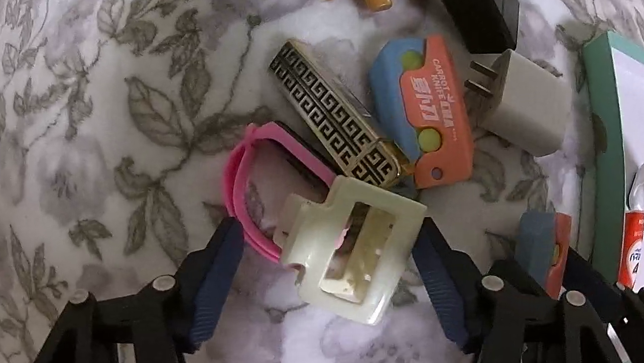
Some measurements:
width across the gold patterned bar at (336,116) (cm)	2.2
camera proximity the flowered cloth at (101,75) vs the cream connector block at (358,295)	cream connector block
